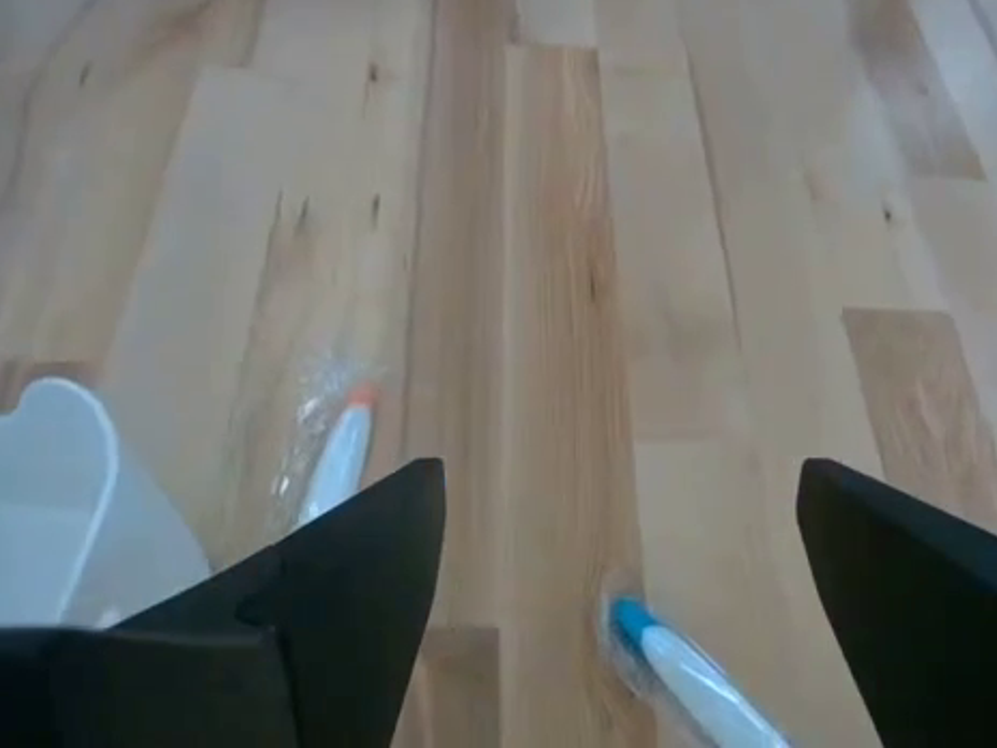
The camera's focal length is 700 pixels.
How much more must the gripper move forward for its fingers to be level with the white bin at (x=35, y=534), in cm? That'd be 7.2 cm.
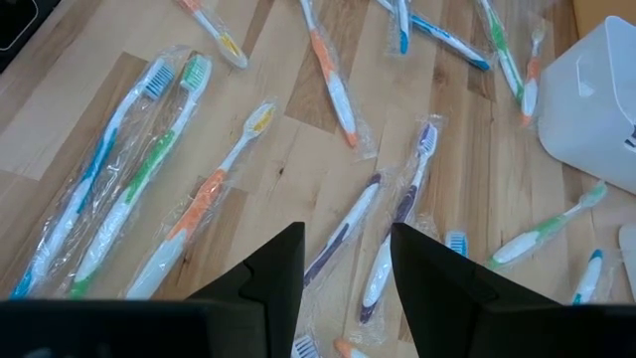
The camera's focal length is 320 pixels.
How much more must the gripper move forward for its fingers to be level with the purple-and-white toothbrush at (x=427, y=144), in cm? That'd be 19.2 cm.
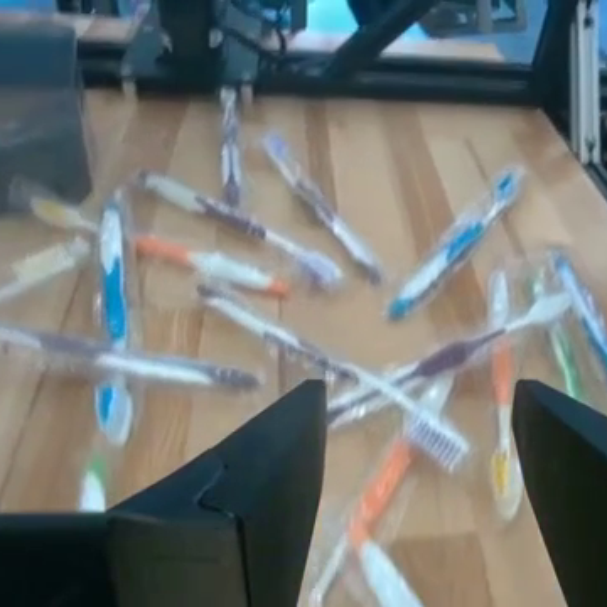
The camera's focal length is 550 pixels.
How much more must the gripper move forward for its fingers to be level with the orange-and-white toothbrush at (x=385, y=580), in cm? That'd be 7.4 cm.
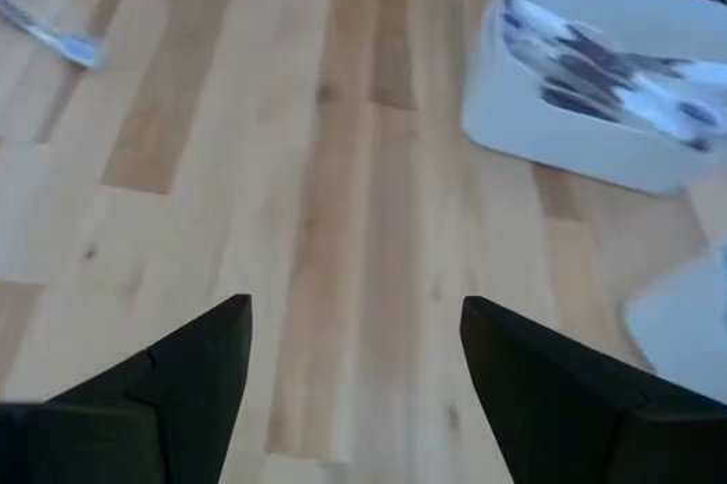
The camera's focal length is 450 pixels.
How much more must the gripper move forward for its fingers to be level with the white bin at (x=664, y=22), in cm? That'd be 30.3 cm.
